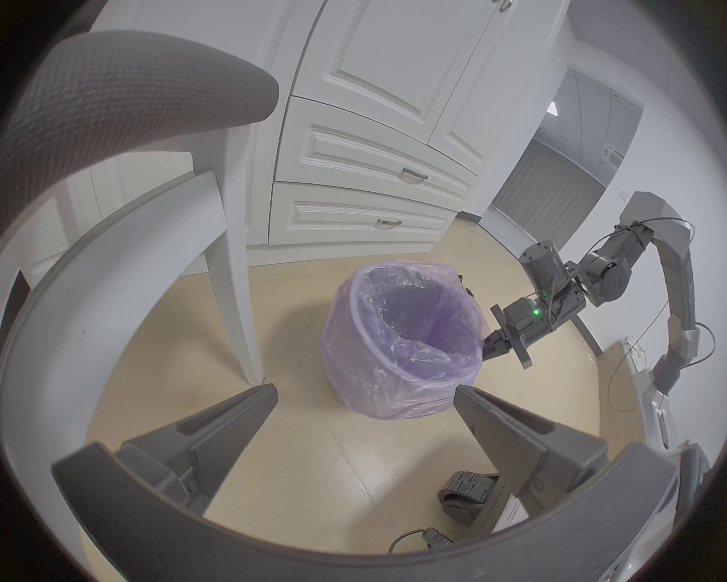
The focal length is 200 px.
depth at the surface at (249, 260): 52cm
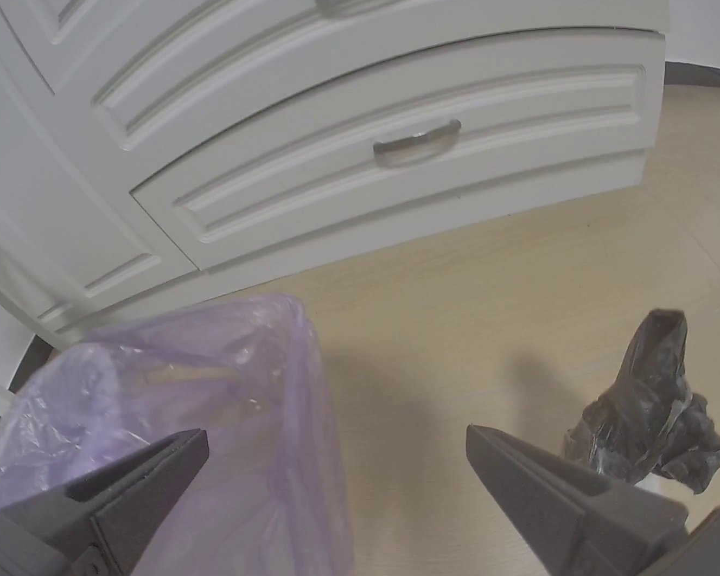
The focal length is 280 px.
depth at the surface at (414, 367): 32cm
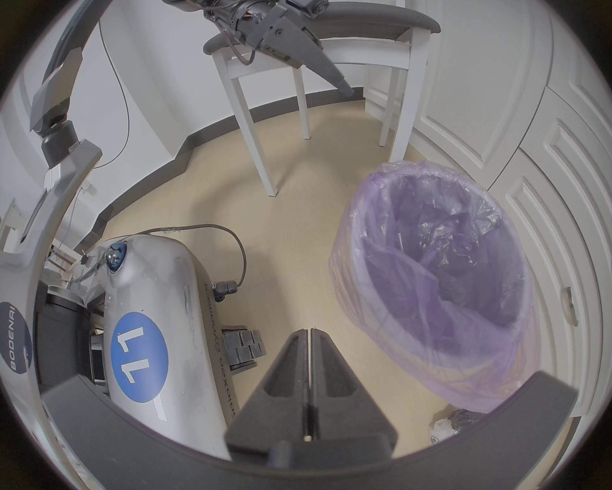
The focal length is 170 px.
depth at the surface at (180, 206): 59cm
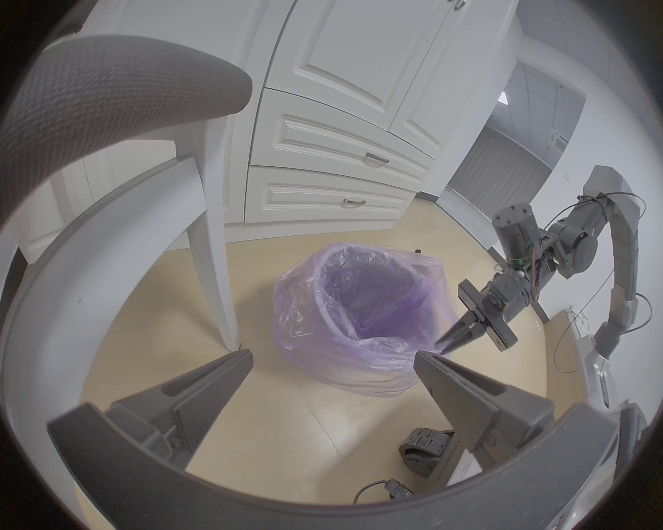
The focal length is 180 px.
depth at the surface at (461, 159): 172cm
